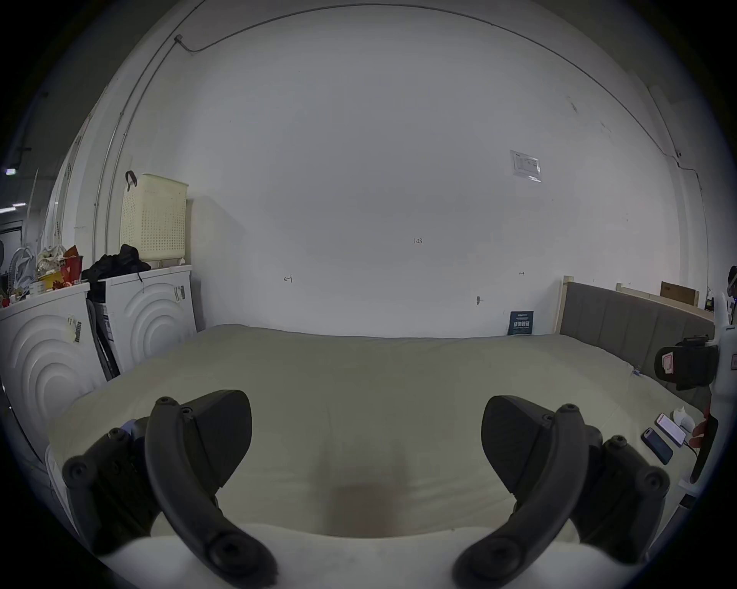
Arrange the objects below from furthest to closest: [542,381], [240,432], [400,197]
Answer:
1. [400,197]
2. [542,381]
3. [240,432]

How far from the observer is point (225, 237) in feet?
3.368

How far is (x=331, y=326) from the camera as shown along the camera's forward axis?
108.3 cm

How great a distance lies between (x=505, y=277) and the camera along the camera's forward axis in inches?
39.99

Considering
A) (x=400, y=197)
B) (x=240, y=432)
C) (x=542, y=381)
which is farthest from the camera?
(x=400, y=197)

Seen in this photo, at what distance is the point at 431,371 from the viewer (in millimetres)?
684

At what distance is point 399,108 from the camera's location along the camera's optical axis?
2.842 ft

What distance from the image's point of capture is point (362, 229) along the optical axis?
3.276 feet

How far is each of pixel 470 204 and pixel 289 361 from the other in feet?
3.546

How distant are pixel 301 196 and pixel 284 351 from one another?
73.6 cm

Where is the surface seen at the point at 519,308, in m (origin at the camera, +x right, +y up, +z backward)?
(0.845, -0.071, -1.039)

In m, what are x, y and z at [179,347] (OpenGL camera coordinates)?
(-0.838, -0.229, -0.707)

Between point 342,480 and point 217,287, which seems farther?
point 217,287

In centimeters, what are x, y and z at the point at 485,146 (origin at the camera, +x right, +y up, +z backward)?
(63.5, 81.3, -89.0)

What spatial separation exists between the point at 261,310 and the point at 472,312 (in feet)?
3.683

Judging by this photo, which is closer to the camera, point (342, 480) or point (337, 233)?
point (342, 480)

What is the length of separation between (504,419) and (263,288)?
1.176 m

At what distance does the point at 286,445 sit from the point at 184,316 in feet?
3.356

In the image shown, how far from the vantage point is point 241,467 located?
27.2cm

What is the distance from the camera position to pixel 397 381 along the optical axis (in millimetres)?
629

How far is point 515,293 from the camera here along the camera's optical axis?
102.7 cm

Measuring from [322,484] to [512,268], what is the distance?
1.219 m
